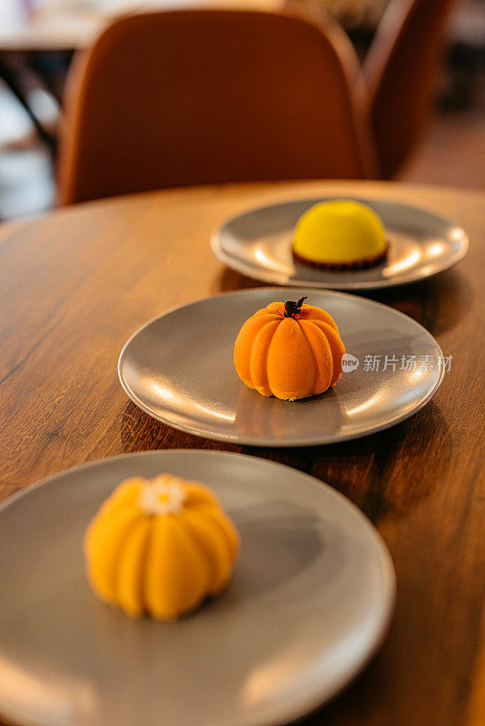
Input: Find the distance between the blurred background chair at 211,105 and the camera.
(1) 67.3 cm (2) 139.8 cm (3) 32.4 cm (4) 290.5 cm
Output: (2)
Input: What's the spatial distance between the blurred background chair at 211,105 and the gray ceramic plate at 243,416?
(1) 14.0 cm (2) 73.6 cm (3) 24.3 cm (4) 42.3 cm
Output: (2)
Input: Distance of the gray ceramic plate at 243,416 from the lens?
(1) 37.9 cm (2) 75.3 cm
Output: (2)
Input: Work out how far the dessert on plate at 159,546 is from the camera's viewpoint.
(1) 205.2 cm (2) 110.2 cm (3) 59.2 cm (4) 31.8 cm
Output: (3)
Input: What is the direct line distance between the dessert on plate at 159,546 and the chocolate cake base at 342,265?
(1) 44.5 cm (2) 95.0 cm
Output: (1)
